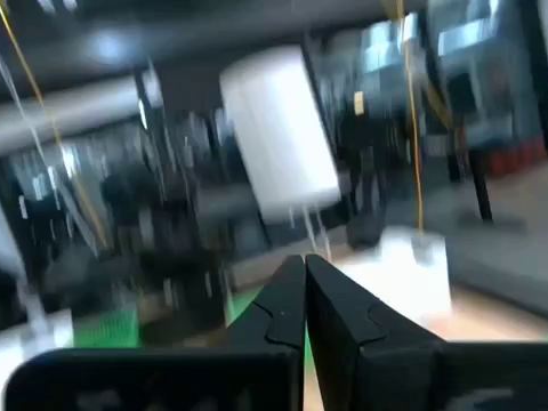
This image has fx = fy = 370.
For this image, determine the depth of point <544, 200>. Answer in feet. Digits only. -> 10.2
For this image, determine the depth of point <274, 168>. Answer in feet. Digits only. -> 2.1
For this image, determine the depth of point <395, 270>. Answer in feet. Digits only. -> 1.7
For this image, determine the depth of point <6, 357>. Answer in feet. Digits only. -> 2.0
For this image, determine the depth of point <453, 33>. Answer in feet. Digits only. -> 12.9
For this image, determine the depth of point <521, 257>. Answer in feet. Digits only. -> 7.5
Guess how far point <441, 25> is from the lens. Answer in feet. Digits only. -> 12.8
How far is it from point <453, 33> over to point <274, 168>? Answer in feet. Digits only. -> 13.9
